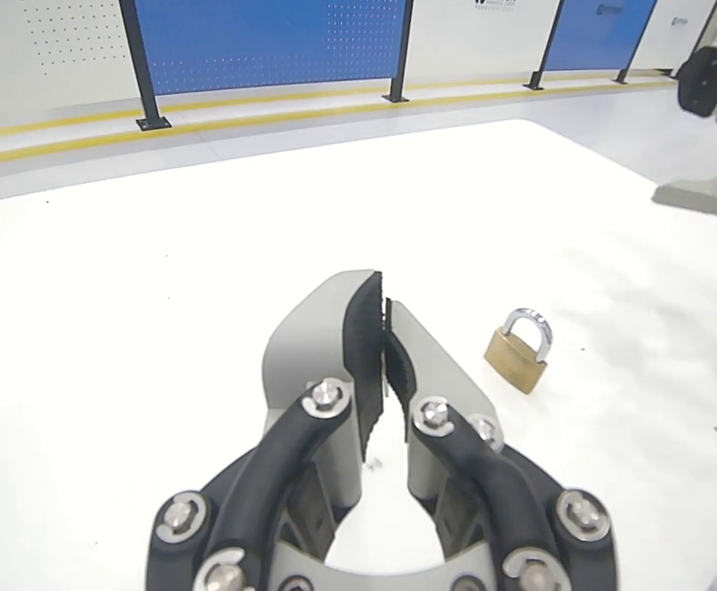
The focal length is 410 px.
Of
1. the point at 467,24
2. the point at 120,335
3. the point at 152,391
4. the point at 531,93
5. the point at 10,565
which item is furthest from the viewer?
the point at 531,93

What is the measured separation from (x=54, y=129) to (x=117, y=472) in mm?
2230

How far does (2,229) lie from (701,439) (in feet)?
2.071

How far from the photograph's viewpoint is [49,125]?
1.882 meters

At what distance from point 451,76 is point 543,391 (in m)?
3.112

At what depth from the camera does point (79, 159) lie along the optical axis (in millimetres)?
1763

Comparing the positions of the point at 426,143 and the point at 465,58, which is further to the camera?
the point at 465,58

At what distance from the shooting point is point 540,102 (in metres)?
2.957

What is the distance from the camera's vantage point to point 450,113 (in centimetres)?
259.8

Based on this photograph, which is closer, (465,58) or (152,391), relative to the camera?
(152,391)

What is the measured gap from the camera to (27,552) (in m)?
0.202

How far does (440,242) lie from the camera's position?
433 millimetres

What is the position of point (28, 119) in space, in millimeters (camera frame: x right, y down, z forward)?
(-1434, -768, 1835)

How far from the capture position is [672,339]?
1.129ft

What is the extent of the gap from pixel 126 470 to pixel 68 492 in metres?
0.030

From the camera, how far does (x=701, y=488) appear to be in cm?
24.0

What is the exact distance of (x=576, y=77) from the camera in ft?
12.050

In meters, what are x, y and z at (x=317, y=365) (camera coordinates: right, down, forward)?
(-0.010, 0.017, 0.100)

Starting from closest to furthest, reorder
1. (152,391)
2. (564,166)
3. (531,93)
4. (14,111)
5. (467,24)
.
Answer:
(152,391) → (564,166) → (14,111) → (467,24) → (531,93)

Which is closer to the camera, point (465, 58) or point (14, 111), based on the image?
point (14, 111)

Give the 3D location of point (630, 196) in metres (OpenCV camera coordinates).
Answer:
(0.394, -0.145, 0.558)

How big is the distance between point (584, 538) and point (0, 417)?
0.327 m

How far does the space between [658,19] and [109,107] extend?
4.626 metres
